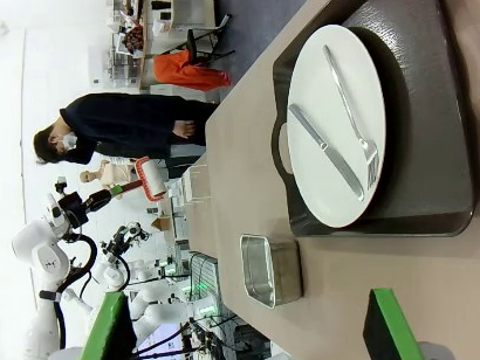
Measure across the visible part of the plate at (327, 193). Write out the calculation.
Physical size: about 25.6 cm
Opposite edges: (336, 25), (336, 227)
Size in pixels = 227 - 25 = 202 px
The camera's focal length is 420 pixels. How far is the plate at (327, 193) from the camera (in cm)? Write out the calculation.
Depth = focal length * physical size / size in pixels = 420 * 25.6 / 202 = 53.2 cm
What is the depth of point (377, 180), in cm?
43.9
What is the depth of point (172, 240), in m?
4.45
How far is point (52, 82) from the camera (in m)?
4.14
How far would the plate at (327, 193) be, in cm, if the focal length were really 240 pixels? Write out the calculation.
Depth = focal length * physical size / size in pixels = 240 * 25.6 / 202 = 30.4 cm
